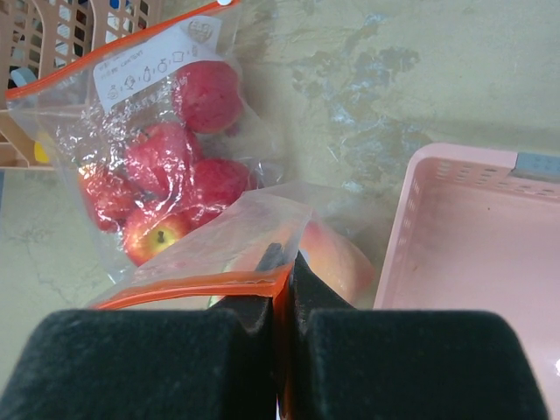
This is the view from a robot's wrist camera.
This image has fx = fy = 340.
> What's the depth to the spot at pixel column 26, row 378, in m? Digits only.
0.030
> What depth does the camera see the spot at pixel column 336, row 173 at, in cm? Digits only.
34.6
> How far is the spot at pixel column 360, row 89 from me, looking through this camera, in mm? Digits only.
341
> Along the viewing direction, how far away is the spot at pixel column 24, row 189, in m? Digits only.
0.516
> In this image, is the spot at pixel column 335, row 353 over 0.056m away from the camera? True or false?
False.
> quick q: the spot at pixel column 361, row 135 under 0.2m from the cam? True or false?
False.
